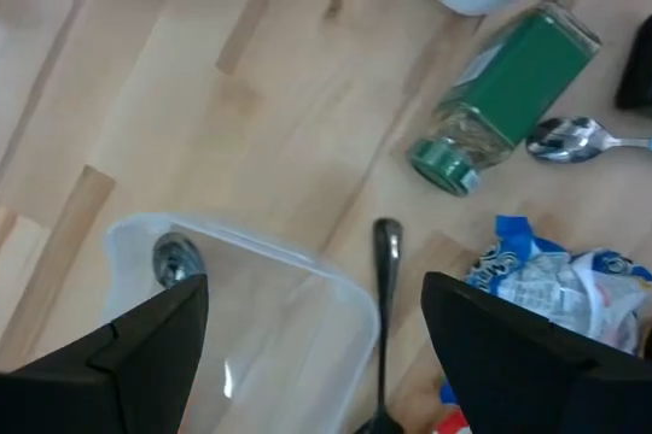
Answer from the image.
The approach-axis offset between the TCP and the spoon located at (x=568, y=139) is 149 mm.
In this camera frame, the fingers aim at the spoon located at (x=568, y=139) once they move up.
In the eye-in-hand camera, the up/down gap between the gripper's aim and the green spice jar located at (x=530, y=60) is 65 mm up.
The estimated depth of the green spice jar located at (x=530, y=60) from the camera is 206 mm.
Taken left-right from the claw, the spoon located at (x=568, y=139) is located 170 mm to the right.
